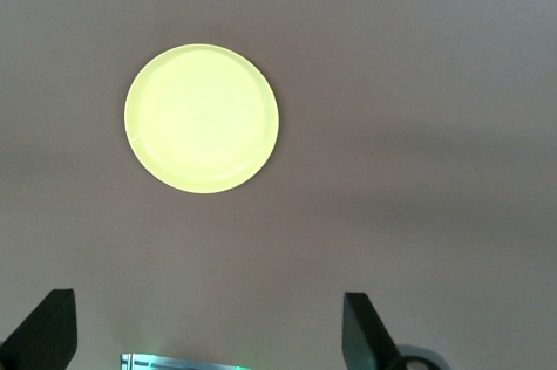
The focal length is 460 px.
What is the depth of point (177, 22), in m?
0.533
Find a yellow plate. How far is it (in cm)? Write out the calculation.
Position in the image: (201, 110)
Edges: (147, 64), (256, 173)
Apparent size = √((256 − 147)² + (173 − 64)²) = 154 px
Actual size ≈ 18.7 cm
Depth = focal length × actual size / apparent size = 460 × 18.7 / 154 = 55.9 cm
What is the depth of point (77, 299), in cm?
64.4
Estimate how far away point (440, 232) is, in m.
0.597
